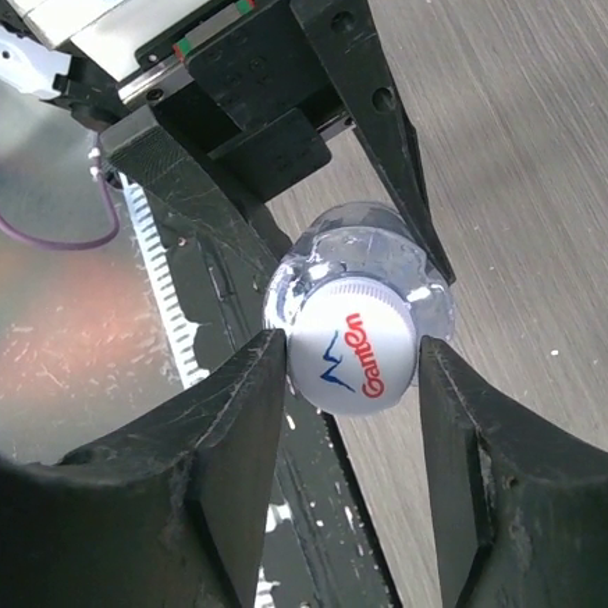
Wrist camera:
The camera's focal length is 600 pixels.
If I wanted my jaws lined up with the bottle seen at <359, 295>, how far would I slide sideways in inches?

0.1 in right

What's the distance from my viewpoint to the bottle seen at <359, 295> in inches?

Around 5.6 in

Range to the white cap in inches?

Around 5.6 in

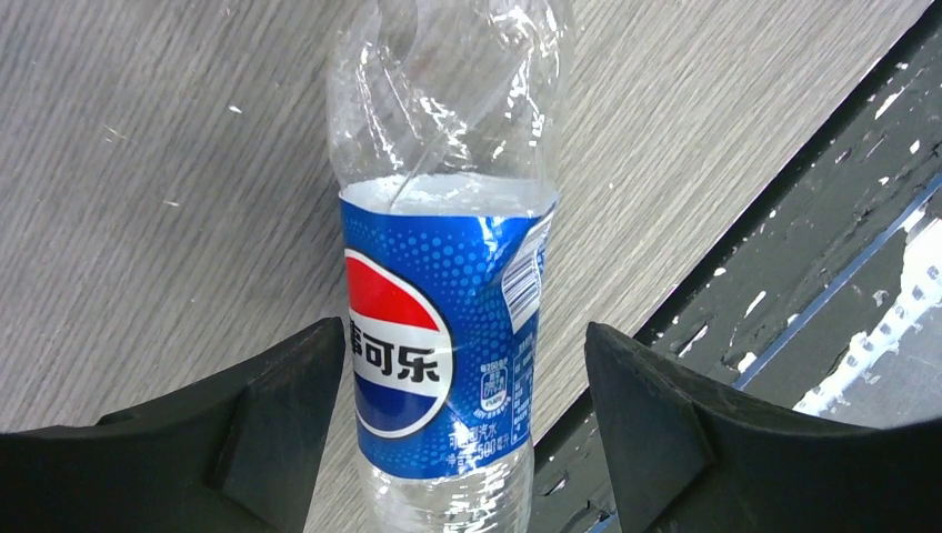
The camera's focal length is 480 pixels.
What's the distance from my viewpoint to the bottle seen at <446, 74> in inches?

Around 5.1 in

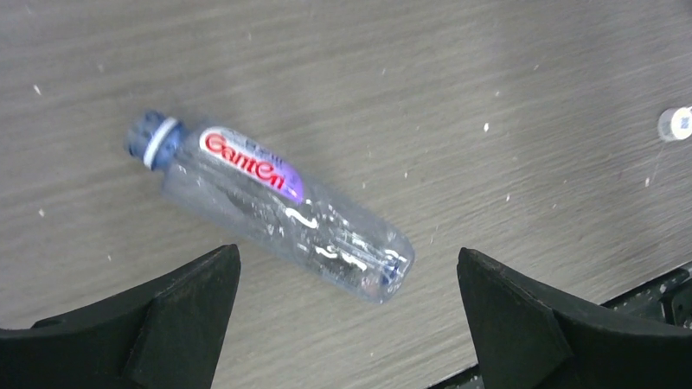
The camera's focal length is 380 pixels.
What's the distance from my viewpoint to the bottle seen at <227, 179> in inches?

Around 7.9 in

